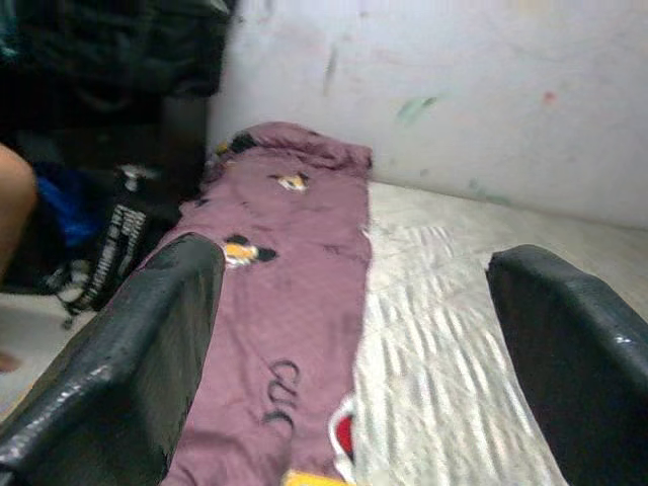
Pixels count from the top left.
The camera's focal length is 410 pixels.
What is the depth value of the spot at (218,182)?

1153 millimeters

The spot at (258,23) vs the spot at (136,231), which is nearer the lens?

the spot at (136,231)

Let me know the depth of the spot at (401,335).

712 millimeters

Length of the straight line joining the spot at (258,23) and the spot at (136,231)?

735 millimeters

What's the distance to the spot at (461,262) from the camera position?

1005 millimeters

Work out how far the spot at (194,382) is from the camera's viewpoint.

84 millimeters

I want to know how far the spot at (92,291) is from the camera.

1122 millimeters

